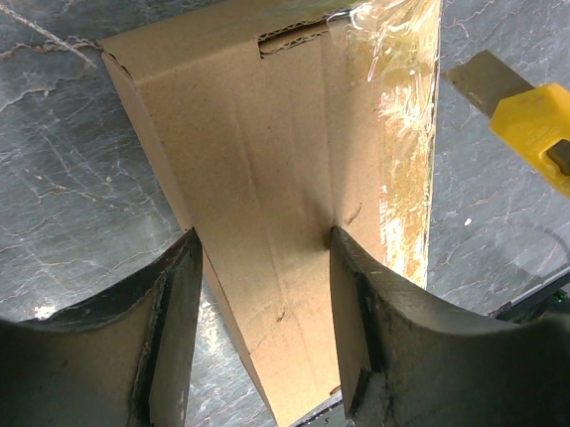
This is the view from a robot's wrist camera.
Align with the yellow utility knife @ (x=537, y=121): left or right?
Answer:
right
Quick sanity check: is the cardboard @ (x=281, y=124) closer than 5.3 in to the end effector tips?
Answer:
Yep
